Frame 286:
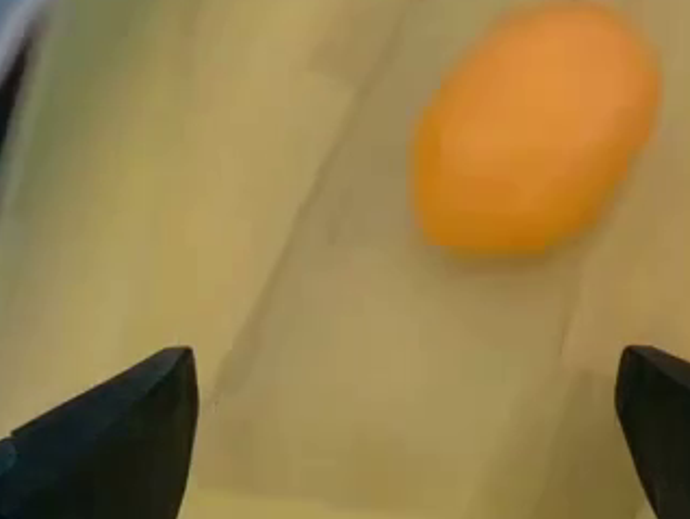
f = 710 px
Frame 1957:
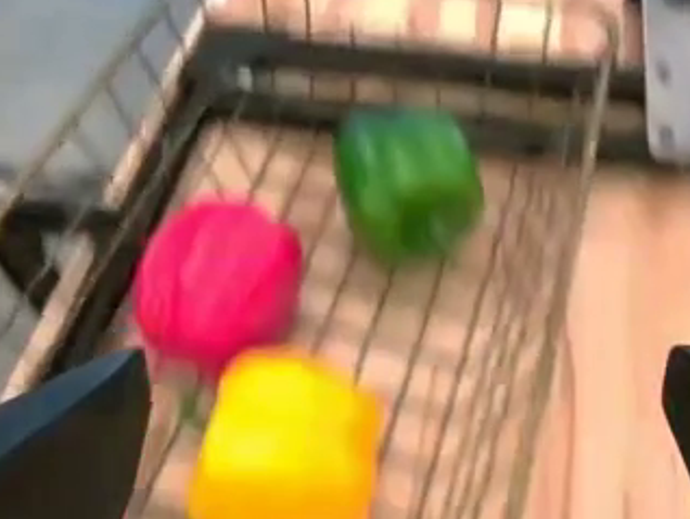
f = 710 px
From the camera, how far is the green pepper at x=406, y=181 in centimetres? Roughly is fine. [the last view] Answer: It's about 35 cm away.
